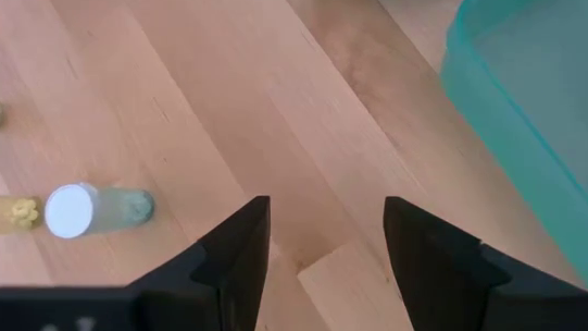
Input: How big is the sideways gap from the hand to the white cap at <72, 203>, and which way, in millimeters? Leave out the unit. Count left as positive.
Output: 118
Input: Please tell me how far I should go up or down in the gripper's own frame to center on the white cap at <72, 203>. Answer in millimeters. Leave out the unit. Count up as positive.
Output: -24
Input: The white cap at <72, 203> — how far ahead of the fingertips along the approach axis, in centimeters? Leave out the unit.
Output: 5.1
